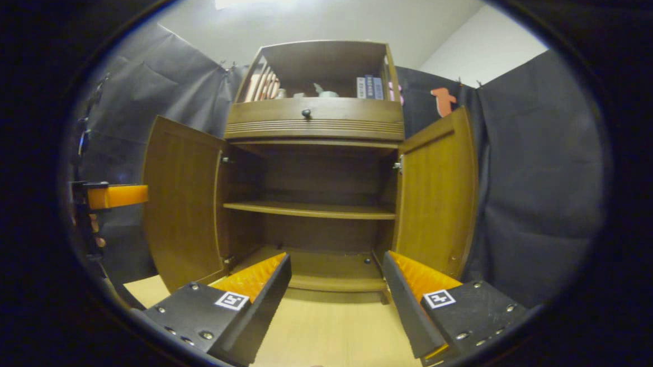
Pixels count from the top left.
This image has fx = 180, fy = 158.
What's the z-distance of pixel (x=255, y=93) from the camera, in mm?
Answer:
Roughly 659 millimetres.
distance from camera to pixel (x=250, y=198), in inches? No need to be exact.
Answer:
Somewhere near 28 inches.
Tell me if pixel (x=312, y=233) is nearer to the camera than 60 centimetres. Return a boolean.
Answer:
False
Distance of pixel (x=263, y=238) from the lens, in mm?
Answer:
838 millimetres from the camera.
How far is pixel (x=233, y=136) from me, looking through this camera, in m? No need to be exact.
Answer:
Approximately 0.49 metres.
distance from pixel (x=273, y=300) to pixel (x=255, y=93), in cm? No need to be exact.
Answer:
About 84 centimetres.
